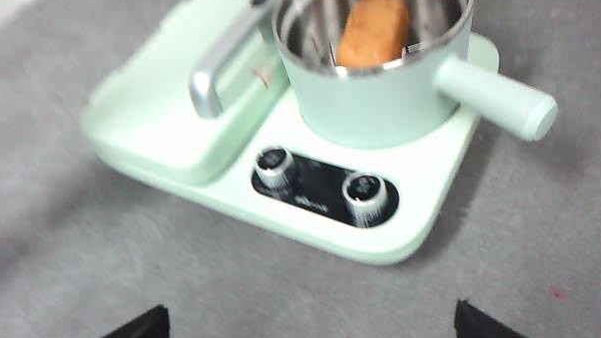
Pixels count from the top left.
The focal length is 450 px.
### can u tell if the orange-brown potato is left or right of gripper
Right.

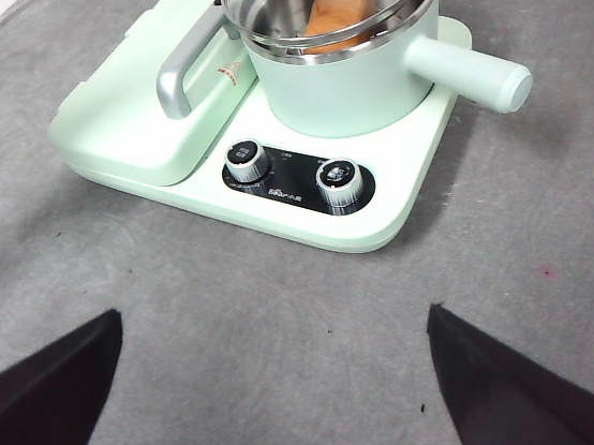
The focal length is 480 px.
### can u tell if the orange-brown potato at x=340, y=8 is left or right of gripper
Right.

